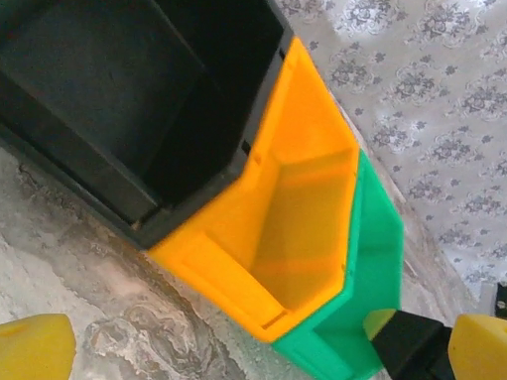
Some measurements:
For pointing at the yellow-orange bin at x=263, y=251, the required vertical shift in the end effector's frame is down.
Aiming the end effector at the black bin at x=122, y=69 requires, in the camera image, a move up.
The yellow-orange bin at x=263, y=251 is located 23.3 centimetres from the end effector's fingertips.
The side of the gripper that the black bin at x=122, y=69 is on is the left.
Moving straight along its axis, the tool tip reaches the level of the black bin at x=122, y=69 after 19.9 centimetres.
